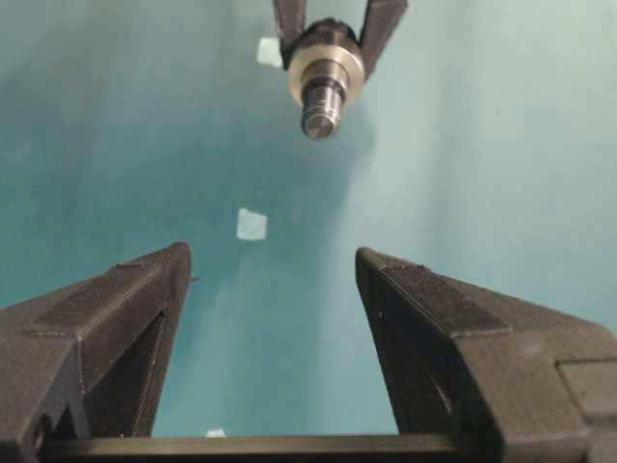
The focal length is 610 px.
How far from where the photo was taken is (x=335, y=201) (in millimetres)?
253

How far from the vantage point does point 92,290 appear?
0.10 metres

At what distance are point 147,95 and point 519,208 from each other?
0.17m

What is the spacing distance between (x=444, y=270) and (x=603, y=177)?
94 millimetres

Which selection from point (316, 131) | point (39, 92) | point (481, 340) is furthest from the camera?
point (39, 92)

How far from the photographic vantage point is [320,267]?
242mm

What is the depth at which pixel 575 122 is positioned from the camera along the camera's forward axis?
0.29m

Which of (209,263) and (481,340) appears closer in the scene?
(481,340)

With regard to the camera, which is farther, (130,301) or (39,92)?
(39,92)

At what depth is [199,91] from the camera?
0.26 metres

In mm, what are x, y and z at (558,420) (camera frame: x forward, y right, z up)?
(68, 29, -21)

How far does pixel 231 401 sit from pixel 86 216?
8.8cm

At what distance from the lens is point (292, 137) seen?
260 mm

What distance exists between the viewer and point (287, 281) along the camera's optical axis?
0.782 feet

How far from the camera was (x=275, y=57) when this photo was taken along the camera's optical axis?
0.893 feet

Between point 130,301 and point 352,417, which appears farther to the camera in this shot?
point 352,417

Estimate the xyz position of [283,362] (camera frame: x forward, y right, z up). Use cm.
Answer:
(22.9, -0.5, -5.0)

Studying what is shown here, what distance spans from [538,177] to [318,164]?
10.0 centimetres

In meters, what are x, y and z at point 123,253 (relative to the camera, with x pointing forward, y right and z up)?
(0.231, -0.065, -0.010)

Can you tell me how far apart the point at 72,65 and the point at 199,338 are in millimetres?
125

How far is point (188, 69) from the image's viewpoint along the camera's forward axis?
0.26m

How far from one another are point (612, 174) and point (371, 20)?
0.514 feet

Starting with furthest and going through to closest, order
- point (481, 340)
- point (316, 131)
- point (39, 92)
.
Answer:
1. point (39, 92)
2. point (316, 131)
3. point (481, 340)
